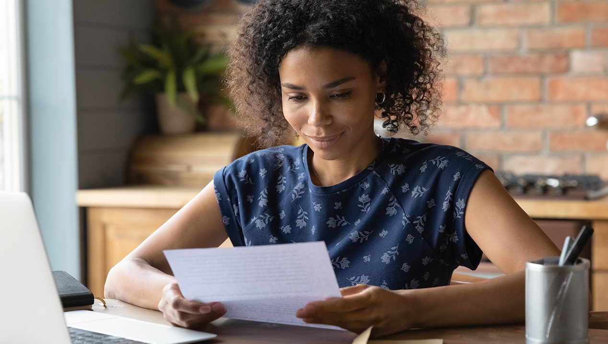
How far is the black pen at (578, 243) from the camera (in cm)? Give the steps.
Opposite edges: (589, 226), (566, 265)
True size parallel to the image plane ≈ 5.8 cm
Size in pixels = √((589 - 566)² + (265 - 226)²) = 45 px
Focal length ≈ 720 px
Distance = focal length · true size / size in pixels = 720 · 5.8 / 45 = 92.8 cm
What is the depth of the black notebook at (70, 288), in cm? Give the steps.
Opposite edges: (52, 272), (91, 308)
True size parallel to the image plane ≈ 9.6 cm
Size in pixels = √((91 - 52)² + (308 - 272)²) = 53 px
Distance = focal length · true size / size in pixels = 720 · 9.6 / 53 = 130.4 cm
